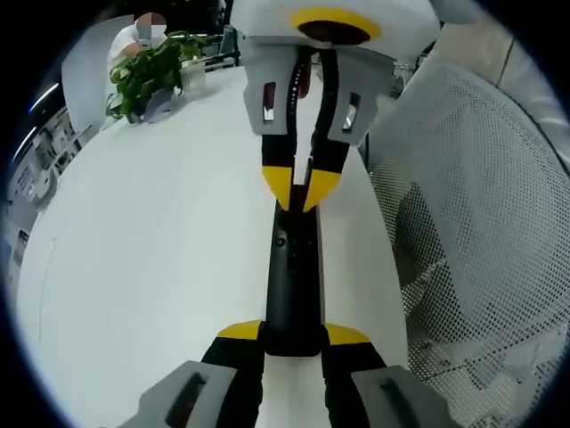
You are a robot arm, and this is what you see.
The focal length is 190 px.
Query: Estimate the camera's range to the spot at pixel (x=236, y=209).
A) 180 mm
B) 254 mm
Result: A)
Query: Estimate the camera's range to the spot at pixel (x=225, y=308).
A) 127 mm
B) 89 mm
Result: A)
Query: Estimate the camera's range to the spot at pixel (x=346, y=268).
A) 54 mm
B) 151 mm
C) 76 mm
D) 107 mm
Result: B)
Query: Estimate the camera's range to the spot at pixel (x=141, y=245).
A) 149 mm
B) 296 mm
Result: A)
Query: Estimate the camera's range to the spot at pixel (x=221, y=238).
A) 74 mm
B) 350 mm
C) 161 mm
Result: C)
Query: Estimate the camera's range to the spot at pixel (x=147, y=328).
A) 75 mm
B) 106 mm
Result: B)
